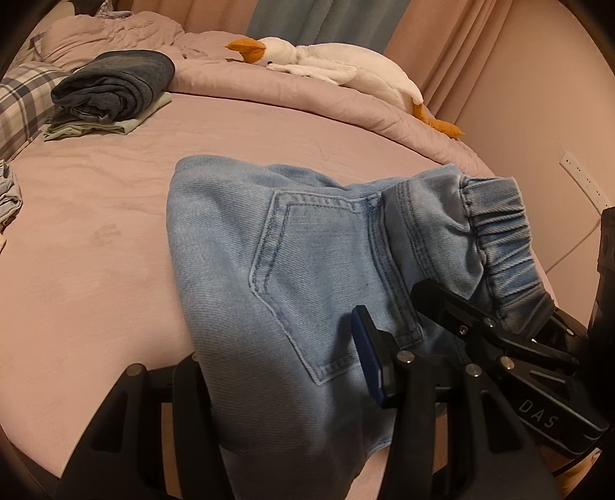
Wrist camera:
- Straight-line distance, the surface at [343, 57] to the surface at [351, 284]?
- About 672 mm, straight-line.
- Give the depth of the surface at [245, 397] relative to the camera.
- Its depth is about 77 mm.
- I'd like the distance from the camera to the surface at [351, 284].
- It's about 137 mm away.
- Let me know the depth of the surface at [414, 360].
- 78 mm or so.
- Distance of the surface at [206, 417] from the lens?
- The surface at [206, 417] sits about 54 mm away.
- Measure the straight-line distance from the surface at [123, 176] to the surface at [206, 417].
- Roughly 237 mm in a straight line.
